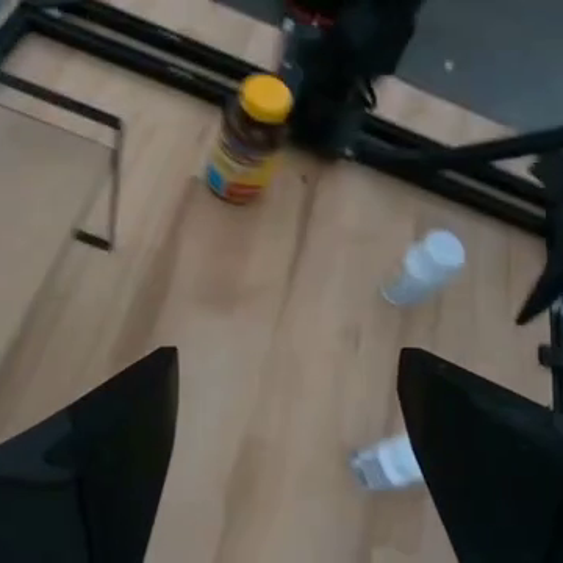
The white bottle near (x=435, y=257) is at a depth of 50.1 cm.
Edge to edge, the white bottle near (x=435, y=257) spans 5.0 cm.
